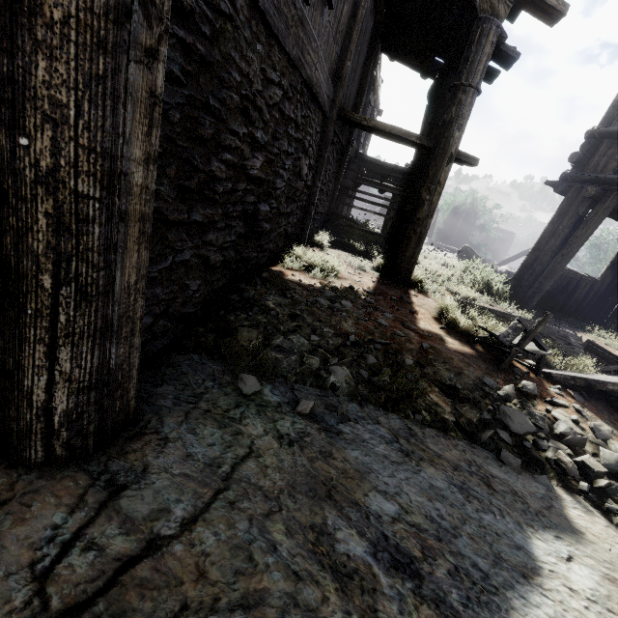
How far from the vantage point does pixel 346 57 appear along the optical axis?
5.05 meters

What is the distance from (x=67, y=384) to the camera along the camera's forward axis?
48.3 inches

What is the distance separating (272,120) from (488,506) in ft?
11.6

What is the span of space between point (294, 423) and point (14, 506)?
135 cm

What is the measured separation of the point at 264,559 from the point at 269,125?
128 inches

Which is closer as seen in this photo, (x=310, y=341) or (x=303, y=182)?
(x=310, y=341)

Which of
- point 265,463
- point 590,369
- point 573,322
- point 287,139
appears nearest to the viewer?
point 265,463

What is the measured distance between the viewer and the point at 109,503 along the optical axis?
124cm

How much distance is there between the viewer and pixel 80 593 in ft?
3.22

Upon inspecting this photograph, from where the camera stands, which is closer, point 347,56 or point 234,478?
point 234,478

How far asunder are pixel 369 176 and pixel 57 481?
31.8ft

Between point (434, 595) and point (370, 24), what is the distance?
8600 mm

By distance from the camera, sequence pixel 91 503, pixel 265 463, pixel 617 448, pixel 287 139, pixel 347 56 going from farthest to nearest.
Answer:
pixel 347 56 > pixel 287 139 > pixel 617 448 > pixel 265 463 > pixel 91 503

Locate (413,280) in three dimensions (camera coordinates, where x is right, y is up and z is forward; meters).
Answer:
(2.09, 0.57, 6.16)

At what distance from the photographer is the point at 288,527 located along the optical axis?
1.34 m

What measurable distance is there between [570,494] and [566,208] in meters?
6.81

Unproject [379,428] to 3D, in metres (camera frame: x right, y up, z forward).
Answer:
(0.52, -0.88, 2.29)

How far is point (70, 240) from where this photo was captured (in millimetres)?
1060

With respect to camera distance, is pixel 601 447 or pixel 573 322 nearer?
pixel 601 447

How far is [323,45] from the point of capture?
13.1 feet

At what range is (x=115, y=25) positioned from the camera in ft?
3.09

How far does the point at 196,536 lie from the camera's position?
3.98 feet

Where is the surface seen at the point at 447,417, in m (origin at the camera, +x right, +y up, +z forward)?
(1.18, -0.93, 2.63)
